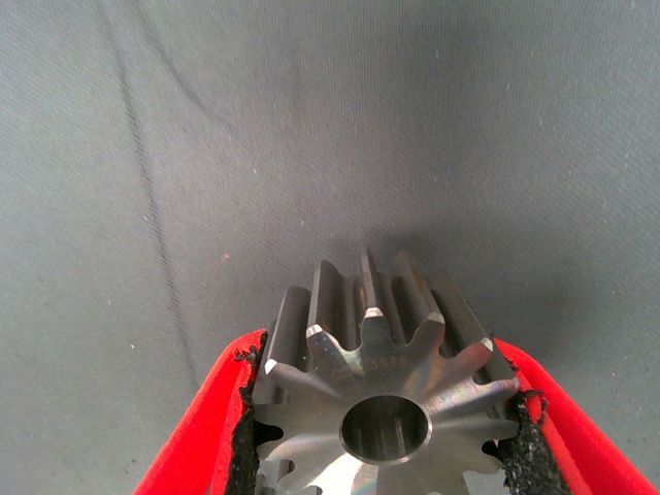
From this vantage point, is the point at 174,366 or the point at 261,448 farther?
the point at 174,366

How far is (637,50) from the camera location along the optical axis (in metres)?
0.088

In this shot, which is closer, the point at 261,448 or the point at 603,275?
the point at 261,448

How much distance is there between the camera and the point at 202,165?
0.344ft

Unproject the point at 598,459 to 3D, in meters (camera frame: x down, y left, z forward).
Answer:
(0.031, -0.040, 0.061)

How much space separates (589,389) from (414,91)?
0.347 ft

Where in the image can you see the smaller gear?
(376, 398)

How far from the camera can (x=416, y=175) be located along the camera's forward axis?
10.2cm

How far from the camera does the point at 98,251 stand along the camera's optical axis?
11.8 cm

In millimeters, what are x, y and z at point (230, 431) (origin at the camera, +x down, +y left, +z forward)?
(28, 17, 63)

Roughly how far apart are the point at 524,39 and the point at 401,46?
2.7 centimetres

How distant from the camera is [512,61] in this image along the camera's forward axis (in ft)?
0.297

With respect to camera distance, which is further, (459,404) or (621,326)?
(621,326)

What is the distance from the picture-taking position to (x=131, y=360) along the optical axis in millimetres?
134

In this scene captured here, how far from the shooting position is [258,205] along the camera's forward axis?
108 millimetres

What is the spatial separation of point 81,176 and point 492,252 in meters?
0.113

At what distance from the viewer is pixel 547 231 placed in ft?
0.344

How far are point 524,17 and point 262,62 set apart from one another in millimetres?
59
